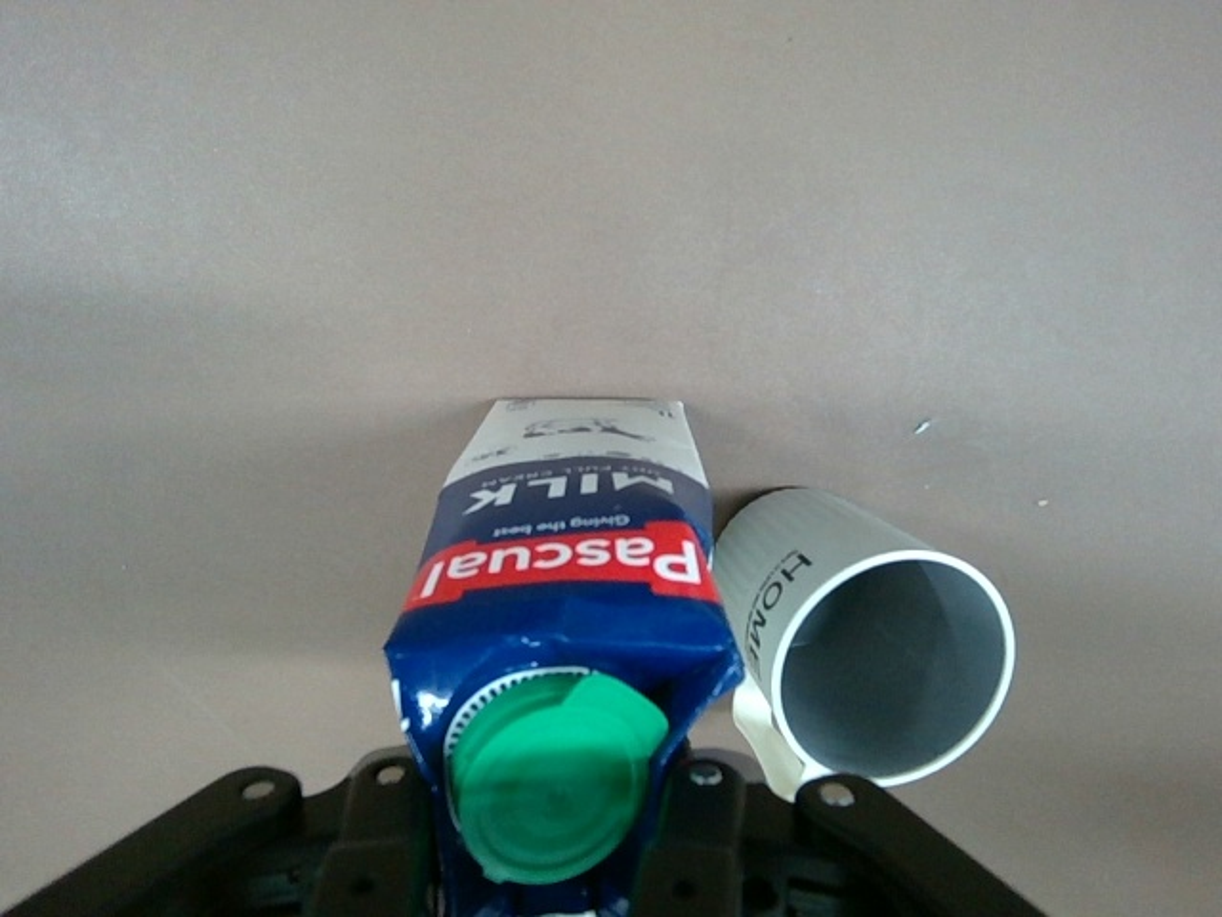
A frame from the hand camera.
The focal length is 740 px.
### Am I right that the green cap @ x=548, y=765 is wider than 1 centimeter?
yep

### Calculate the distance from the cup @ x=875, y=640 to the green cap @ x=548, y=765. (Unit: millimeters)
about 223 millimeters

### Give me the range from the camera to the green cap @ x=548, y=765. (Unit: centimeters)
about 11 centimeters

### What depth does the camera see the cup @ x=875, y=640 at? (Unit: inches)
about 12 inches

